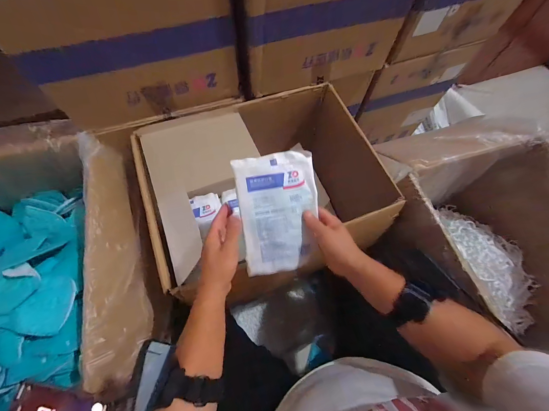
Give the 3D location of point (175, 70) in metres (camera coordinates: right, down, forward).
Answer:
(-0.225, -0.306, 0.550)

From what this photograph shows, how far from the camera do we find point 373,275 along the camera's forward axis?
1.114 ft

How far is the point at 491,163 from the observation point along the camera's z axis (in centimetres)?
78.4

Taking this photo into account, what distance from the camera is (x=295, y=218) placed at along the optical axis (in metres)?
0.400

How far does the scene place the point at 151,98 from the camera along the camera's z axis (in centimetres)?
59.3

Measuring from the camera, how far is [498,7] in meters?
0.668

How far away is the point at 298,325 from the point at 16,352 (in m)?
0.779

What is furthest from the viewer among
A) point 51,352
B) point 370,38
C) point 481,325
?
point 370,38

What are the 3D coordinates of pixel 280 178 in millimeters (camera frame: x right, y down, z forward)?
(9, -44, 389)

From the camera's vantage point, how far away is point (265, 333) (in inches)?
36.31

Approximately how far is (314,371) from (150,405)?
287 mm

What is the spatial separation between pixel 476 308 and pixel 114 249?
2.507 ft

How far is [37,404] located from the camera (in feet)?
1.242

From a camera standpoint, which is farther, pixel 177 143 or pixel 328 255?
pixel 177 143

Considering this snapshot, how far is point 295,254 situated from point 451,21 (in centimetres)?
89.4

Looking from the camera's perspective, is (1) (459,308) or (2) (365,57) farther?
(2) (365,57)

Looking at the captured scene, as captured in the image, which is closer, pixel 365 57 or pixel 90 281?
pixel 90 281

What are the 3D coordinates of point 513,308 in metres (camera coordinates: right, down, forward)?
(0.772, 0.332, 0.785)

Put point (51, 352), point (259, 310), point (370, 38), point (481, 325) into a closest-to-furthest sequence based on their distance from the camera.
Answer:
point (481, 325)
point (51, 352)
point (370, 38)
point (259, 310)

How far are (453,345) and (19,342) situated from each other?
0.762 meters

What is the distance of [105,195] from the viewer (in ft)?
1.837

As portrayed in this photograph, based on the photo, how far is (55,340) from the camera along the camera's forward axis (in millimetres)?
475

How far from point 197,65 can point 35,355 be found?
67.7 cm
